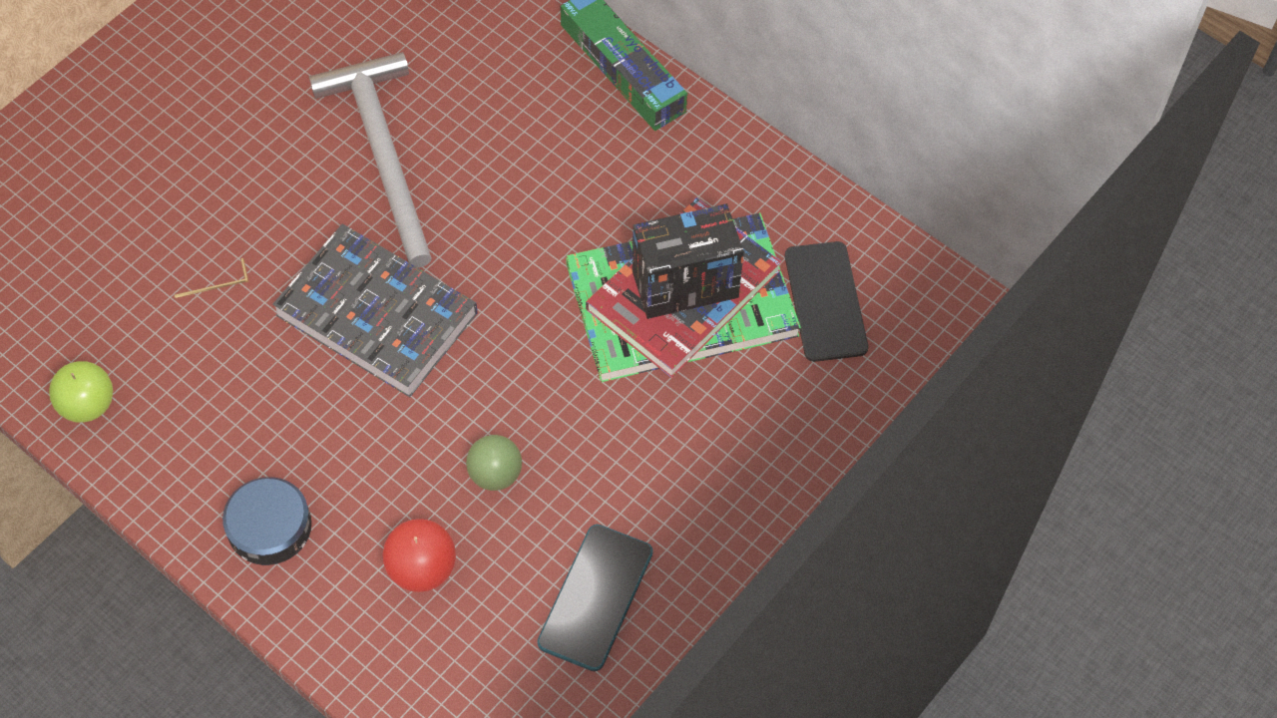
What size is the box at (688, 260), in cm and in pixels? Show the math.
Real span ≈ 11.9 cm
Edges: (632, 273), (742, 248)
Span in the image = √((742 - 632)² + (273 - 248)²) = 113 px
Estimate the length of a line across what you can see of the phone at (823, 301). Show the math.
Real span ≈ 6.7 cm
Edges: (796, 307), (856, 295)
Span in the image = √((856 - 796)² + (307 - 295)²) = 61 px
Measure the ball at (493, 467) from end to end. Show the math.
Real span ≈ 5.5 cm
Edges: (493, 435), (493, 490)
Span in the image = 490 - 435 = 55 px
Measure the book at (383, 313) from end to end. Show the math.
Real span ≈ 18.5 cm
Edges: (305, 266), (446, 351)
Span in the image = √((446 - 305)² + (351 - 266)²) = 165 px
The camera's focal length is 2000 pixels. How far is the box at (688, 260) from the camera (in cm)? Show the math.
Depth = focal length × real span / span in the image = 2000 × 11.9 / 113 = 210.6 cm
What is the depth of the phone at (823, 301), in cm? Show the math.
Depth = focal length × real span / span in the image = 2000 × 6.7 / 61 = 219.7 cm
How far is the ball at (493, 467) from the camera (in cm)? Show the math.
Depth = focal length × real span / span in the image = 2000 × 5.5 / 55 = 200.0 cm
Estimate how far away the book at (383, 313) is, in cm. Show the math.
Depth = focal length × real span / span in the image = 2000 × 18.5 / 165 = 224.2 cm
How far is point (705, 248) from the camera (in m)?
2.028
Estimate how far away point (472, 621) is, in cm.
197.5
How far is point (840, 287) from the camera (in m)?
2.153
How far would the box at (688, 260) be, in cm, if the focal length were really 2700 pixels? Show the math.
Depth = focal length × real span / span in the image = 2700 × 11.9 / 113 = 284.3 cm
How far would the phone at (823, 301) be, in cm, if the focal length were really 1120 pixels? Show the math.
Depth = focal length × real span / span in the image = 1120 × 6.7 / 61 = 123.0 cm
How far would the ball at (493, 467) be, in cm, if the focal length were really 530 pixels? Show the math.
Depth = focal length × real span / span in the image = 530 × 5.5 / 55 = 53.0 cm
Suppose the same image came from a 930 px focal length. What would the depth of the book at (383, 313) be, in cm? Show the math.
Depth = focal length × real span / span in the image = 930 × 18.5 / 165 = 104.3 cm
